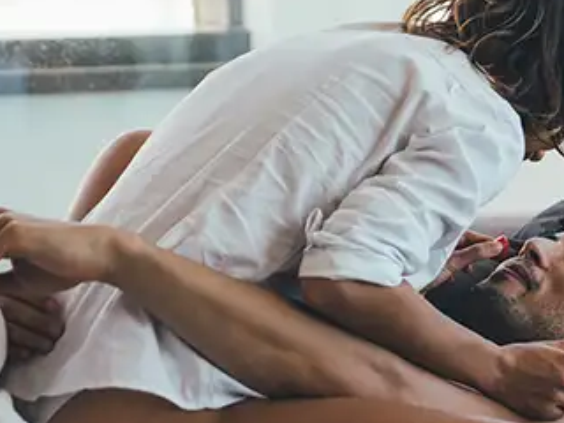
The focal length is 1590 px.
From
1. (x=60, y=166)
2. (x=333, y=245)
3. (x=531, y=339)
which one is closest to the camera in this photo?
(x=333, y=245)

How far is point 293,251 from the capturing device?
5.58 feet

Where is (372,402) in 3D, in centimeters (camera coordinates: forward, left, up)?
(160, -9, -19)

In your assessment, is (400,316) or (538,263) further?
(538,263)

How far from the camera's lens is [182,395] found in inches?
64.2

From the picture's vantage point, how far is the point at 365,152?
1.69 metres

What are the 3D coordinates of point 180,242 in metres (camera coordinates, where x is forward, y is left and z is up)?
(1.65, 0.10, -0.03)

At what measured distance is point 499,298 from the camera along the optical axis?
6.80 feet

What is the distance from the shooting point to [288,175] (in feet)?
5.43

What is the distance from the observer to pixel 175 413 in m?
1.62

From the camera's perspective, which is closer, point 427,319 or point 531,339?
point 427,319

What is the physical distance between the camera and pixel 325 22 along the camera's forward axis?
9.73 feet

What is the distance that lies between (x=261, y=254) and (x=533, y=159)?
0.43m

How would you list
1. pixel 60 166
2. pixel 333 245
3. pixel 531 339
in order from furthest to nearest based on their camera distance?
pixel 60 166, pixel 531 339, pixel 333 245

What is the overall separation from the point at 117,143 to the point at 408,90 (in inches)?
22.9

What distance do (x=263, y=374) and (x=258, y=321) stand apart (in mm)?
57

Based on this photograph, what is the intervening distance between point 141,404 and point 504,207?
68.1 inches

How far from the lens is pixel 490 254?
2157 mm

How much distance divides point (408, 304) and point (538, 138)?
1.03ft

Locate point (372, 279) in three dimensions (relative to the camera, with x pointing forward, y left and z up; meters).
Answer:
(1.62, -0.09, -0.07)

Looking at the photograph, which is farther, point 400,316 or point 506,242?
point 506,242

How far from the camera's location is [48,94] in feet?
9.30

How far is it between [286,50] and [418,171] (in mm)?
221
